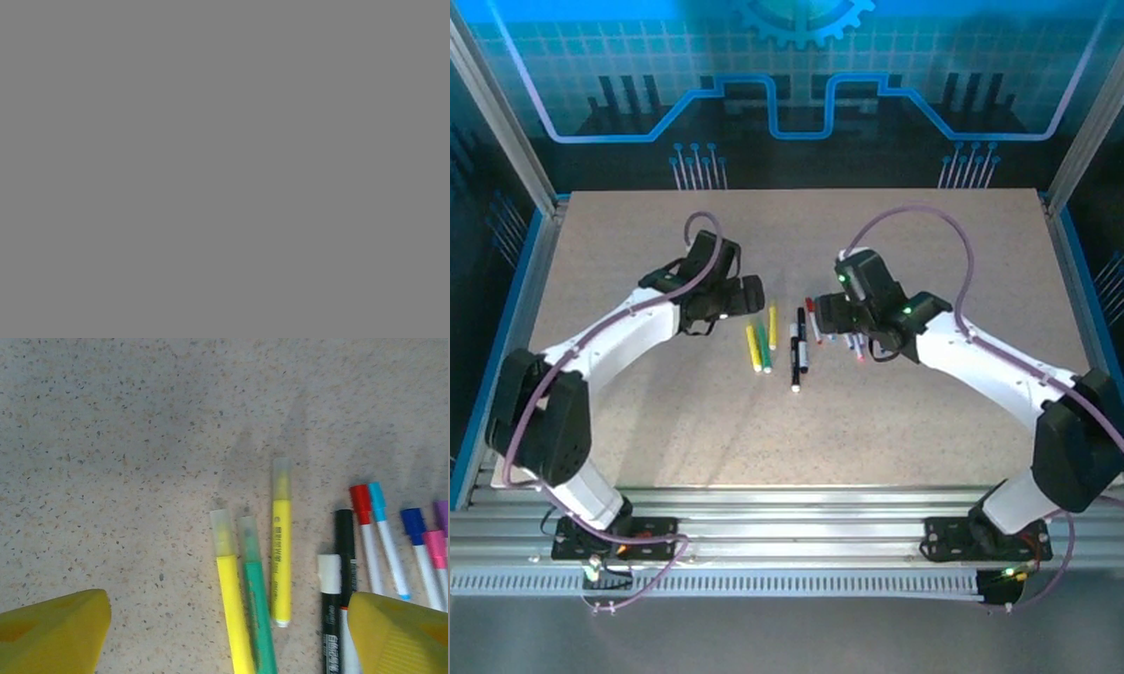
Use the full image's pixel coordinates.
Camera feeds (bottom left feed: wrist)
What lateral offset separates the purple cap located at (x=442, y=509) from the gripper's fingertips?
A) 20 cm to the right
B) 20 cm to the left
A)

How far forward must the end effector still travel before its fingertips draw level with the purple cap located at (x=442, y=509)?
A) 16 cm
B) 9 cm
A)

